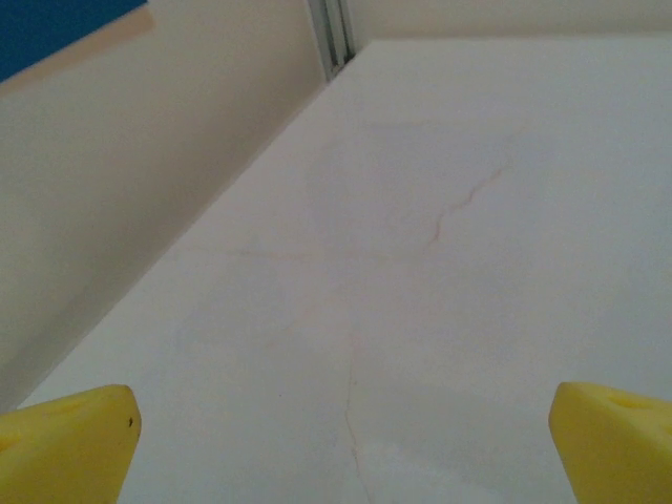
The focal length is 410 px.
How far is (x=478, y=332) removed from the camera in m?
0.21

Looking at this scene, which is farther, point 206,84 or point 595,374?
point 206,84

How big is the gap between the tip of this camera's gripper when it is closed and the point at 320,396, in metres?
0.12

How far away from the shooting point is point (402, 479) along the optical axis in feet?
0.56

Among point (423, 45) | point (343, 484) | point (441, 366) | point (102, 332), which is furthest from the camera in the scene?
point (423, 45)

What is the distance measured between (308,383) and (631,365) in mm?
149

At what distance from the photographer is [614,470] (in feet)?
0.24

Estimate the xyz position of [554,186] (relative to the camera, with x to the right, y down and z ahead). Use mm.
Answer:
(143, -43, 269)

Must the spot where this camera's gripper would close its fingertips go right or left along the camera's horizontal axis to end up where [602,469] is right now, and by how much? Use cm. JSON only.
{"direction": "right", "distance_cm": 4.8}

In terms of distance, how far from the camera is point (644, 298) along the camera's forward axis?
0.20m

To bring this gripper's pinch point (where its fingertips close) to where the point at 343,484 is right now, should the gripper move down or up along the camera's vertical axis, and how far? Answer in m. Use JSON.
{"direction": "down", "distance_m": 0.064}

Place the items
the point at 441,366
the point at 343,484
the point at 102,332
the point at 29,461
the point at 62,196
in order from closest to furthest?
the point at 29,461 < the point at 343,484 < the point at 441,366 < the point at 102,332 < the point at 62,196

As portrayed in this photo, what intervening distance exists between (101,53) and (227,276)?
0.19 meters

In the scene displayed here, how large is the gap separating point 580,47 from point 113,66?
40.7cm

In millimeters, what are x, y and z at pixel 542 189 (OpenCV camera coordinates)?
(135, -41, 269)

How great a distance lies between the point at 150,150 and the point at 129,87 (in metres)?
0.05

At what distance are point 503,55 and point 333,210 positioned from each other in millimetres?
262

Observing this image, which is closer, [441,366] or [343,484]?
[343,484]

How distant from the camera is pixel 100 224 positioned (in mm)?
315

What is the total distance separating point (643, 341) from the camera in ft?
0.62

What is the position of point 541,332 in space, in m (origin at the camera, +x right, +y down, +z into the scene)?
(0.101, 0.040, 0.202)

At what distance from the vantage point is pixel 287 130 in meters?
0.40

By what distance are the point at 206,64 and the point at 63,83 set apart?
0.13 metres

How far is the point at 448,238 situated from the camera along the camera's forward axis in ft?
0.84

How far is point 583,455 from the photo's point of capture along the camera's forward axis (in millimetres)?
82

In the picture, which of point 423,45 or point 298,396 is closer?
point 298,396

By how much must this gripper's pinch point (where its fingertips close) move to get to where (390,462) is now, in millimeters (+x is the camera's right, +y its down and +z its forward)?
(21, 56, 83)
